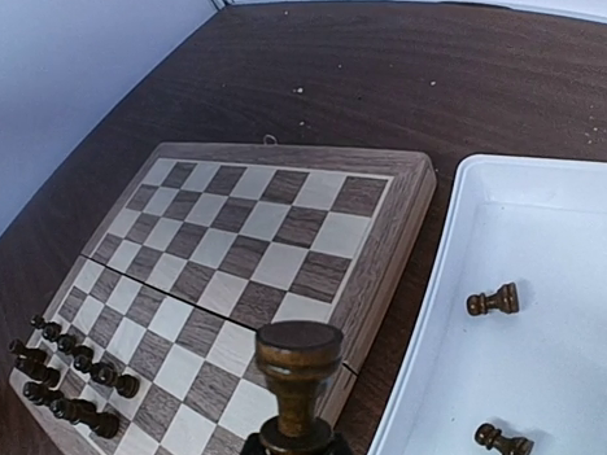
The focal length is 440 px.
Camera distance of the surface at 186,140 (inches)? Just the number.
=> 18.4
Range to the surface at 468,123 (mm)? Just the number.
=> 308
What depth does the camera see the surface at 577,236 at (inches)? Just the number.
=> 8.6
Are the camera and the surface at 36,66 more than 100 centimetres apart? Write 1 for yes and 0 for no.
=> 0
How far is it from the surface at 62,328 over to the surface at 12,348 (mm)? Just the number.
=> 49
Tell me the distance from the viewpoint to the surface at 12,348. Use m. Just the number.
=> 0.304
